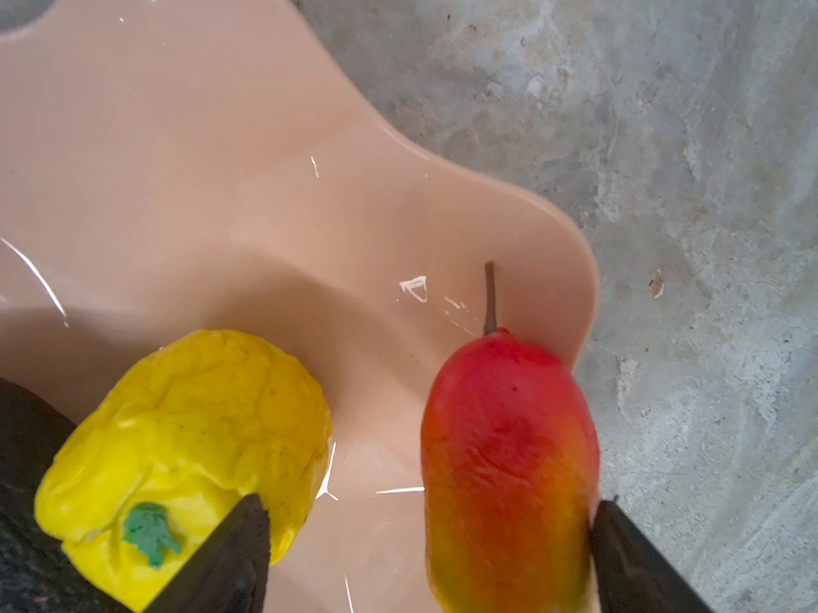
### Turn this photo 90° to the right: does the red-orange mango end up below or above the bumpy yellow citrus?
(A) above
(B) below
B

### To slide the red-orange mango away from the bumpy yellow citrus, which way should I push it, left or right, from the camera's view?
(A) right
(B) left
A

